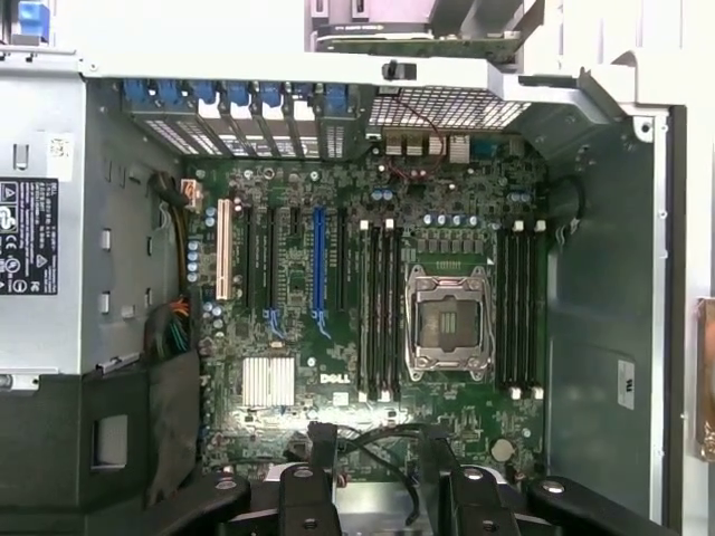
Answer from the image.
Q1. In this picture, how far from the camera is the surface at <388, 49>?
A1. 0.346 m

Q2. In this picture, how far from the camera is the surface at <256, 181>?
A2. 0.390 m

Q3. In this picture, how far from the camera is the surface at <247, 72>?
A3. 0.243 m

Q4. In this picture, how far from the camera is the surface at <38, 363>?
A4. 0.239 m

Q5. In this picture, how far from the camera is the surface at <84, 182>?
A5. 0.242 m

